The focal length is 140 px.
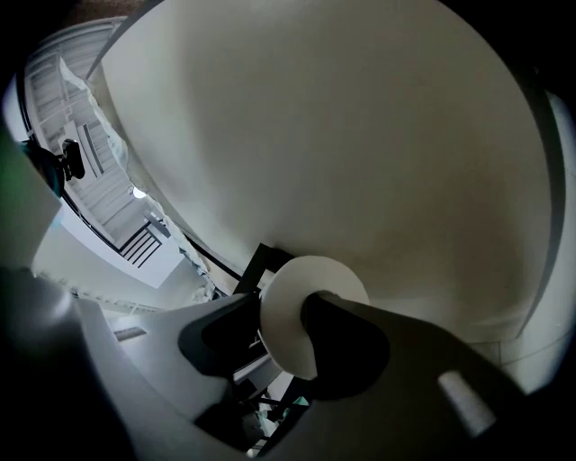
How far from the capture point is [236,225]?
0.608 ft

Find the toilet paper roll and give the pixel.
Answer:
(289, 297)

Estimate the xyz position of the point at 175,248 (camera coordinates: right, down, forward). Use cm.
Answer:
(-220.5, 39.7, 225.2)

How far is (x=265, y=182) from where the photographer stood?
0.091 meters

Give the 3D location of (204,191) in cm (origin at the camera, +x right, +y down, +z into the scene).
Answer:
(-10.1, -4.6, 14.9)

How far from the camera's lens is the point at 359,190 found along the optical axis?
0.207 feet

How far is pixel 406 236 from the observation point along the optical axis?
2.63 inches

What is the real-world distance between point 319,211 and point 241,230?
0.136 meters

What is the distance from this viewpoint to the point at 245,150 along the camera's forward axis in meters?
0.076

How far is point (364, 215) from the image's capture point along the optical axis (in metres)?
0.073

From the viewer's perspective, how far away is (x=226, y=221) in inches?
7.71

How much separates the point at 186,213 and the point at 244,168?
33.5cm

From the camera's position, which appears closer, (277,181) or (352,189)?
(352,189)

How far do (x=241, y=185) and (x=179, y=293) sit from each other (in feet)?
12.021

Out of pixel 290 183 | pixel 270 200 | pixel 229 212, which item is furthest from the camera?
pixel 229 212

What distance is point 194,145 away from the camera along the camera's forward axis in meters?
0.091

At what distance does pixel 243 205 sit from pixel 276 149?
78mm

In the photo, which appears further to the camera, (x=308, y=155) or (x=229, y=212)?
(x=229, y=212)
